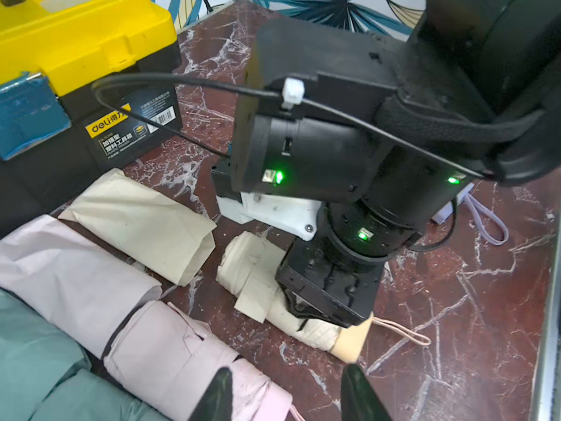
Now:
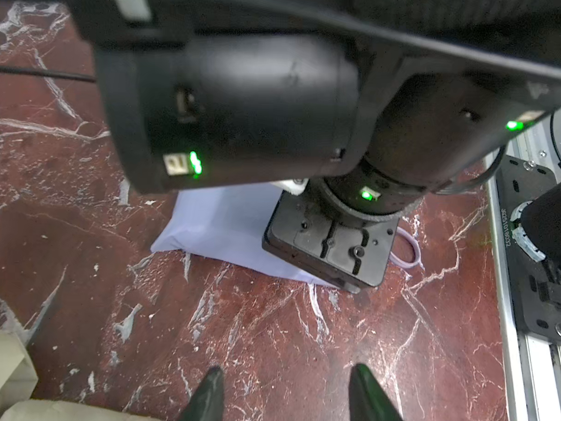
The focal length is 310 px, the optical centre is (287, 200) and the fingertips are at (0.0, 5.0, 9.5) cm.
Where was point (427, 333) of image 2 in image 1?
[472, 306]
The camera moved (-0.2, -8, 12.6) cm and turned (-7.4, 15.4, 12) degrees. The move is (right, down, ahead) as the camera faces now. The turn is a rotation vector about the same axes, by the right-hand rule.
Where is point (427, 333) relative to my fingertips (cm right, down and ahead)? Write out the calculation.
Match in image 1: (472, 306)
Lens distortion: small
Without the rotation = (472, 306) rotated by (7.4, -15.4, -12) degrees = (381, 227)
Parallax in y = 227 - 333 = -106 px
Pixels from centre = 227 - 200 = 27 px
Depth = (focal length * move down - pixels from centre * move ahead) / parallax = (310 * (-8) - 27 * 12.6) / (-106) = (-2480 - 340.2) / (-106) = -2820.2 / (-106) = 26.6 cm
Right of the camera ~ 12.1 cm
Down from the camera ~ 10.6 cm
From the fingertips = (right, down, depth) - fingertips = (12.1, 10.6, 26.6) - (0.0, 5.0, 9.5) = (12.1, 5.6, 17.1) cm
If I closed now, would that point be between the fingertips? no
